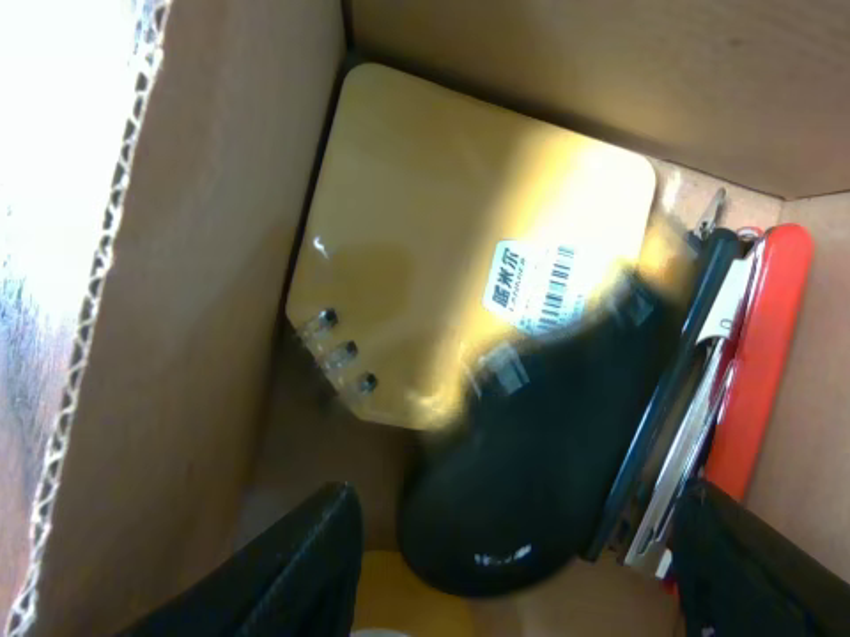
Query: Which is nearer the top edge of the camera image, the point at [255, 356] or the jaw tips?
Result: The point at [255, 356] is closer to the top edge than the jaw tips.
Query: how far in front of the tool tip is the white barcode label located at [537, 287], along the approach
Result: The white barcode label located at [537, 287]: 2.3 inches.
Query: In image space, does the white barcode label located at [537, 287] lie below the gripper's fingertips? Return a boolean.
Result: False.
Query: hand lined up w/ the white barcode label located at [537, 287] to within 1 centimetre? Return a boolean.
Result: False
